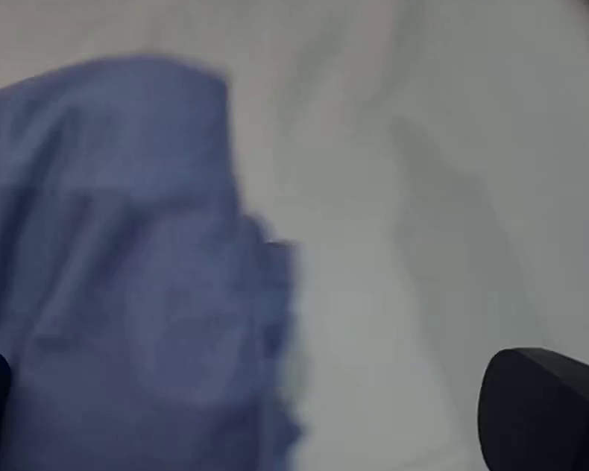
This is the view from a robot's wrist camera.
**Question:** For this image, is the camera closer to the surface at x=98, y=80 or not, when compared with the surface at x=232, y=27? Reply YES or NO.
**Answer:** YES

**Question:** What is the distance between the surface at x=294, y=405 and the surface at x=21, y=7, measured point to point?
**Answer:** 8.2 inches

**Question:** please estimate depth for the surface at x=294, y=405
**Answer:** Roughly 6.6 inches.

**Question:** Which is at less depth: the surface at x=320, y=146 or the surface at x=21, y=7?
**Answer:** the surface at x=21, y=7

**Question:** What's the camera depth reading for the surface at x=311, y=289?
**Answer:** Estimated at 7.2 inches.

**Question:** Are the camera and the surface at x=282, y=128 separated by more than 4.2 inches? Reply YES or NO.
**Answer:** YES

